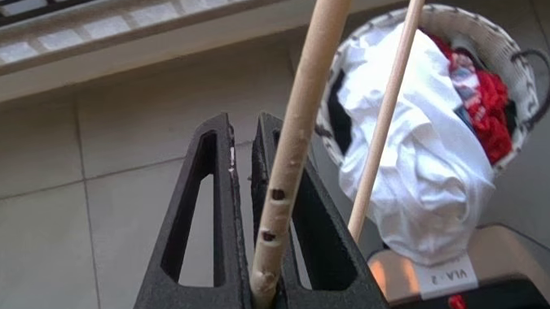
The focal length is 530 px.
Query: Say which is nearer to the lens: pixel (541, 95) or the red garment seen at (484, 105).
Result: red garment seen at (484, 105)
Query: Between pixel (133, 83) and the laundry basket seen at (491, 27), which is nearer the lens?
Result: laundry basket seen at (491, 27)
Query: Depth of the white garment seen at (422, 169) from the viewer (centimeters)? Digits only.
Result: 98
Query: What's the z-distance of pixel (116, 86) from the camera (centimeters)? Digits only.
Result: 147
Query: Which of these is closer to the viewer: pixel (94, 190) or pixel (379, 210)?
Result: pixel (379, 210)
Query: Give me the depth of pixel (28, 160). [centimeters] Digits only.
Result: 145
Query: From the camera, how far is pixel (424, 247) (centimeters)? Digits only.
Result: 103
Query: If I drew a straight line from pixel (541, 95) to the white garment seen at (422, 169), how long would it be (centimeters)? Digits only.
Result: 59
